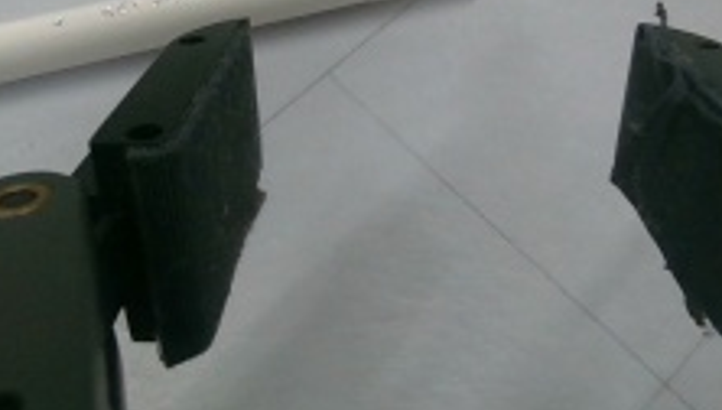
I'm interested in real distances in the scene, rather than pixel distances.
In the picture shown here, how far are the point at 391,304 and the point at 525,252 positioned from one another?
0.028 meters

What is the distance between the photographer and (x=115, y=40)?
15.5cm

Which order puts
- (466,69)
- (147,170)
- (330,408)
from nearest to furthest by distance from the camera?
(147,170), (330,408), (466,69)

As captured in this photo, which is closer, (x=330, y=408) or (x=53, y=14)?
(x=330, y=408)

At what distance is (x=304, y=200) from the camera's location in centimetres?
14.6

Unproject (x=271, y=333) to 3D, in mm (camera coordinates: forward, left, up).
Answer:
(137, 17, -24)

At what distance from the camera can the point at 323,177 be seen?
148 millimetres

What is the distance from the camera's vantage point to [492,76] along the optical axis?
0.152 m

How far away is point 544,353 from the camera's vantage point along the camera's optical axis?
131 millimetres

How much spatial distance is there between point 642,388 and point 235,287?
7.8 centimetres

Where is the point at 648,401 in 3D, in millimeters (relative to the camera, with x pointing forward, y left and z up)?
(127, -52, -35)

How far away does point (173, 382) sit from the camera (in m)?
0.136

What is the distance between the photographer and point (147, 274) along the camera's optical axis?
0.083 metres

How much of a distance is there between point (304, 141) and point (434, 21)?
0.041 m

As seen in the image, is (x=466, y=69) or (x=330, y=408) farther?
(x=466, y=69)

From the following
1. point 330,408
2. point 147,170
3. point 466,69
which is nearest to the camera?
point 147,170

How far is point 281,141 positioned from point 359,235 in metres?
0.027

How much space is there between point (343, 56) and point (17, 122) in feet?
0.241

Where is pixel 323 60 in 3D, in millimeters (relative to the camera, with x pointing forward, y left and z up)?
(157, 8, 33)

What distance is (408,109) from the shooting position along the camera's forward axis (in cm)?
15.1

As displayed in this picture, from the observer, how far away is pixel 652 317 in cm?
13.2

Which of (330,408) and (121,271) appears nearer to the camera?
(121,271)

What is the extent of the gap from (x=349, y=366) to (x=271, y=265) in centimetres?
2.5
